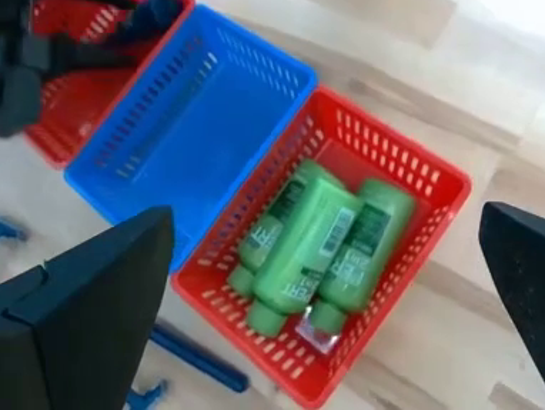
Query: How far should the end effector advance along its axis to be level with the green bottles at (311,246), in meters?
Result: 0.138 m.
